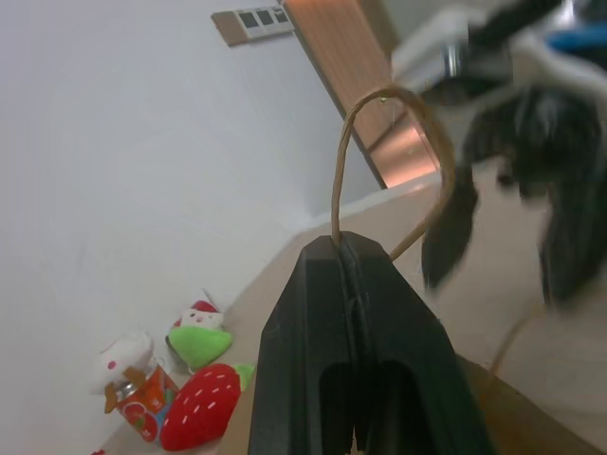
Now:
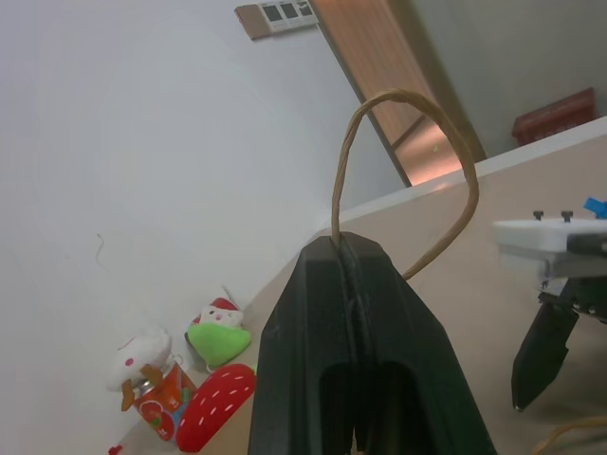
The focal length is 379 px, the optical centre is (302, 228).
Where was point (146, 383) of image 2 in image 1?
[129, 385]
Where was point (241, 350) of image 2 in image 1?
[222, 351]
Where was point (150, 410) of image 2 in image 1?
[133, 412]
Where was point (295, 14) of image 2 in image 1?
[271, 21]
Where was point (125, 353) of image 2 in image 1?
[107, 356]
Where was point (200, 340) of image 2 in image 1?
[181, 343]
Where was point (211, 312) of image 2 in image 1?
[192, 315]
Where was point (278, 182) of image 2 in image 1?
[256, 186]
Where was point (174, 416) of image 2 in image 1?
[157, 417]
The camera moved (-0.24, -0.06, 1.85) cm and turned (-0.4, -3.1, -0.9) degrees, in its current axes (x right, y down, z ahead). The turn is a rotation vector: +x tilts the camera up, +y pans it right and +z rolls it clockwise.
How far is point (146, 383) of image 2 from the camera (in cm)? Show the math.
Match in image 1: (129, 385)
Lens distortion: small
Without the rotation = (129, 385) rotated by (0.4, 3.1, 0.9) degrees = (151, 376)
Parallax in y = 376 - 383 = -7 px, too small to triangulate
Estimated depth ≈ 43.2 cm
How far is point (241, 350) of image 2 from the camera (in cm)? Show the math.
Match in image 1: (222, 351)
Lens distortion: small
Without the rotation = (222, 351) rotated by (0.4, 3.1, 0.9) degrees = (241, 346)
Parallax in y = 346 - 350 = -4 px, too small to triangulate
Estimated depth ≈ 56.8 cm
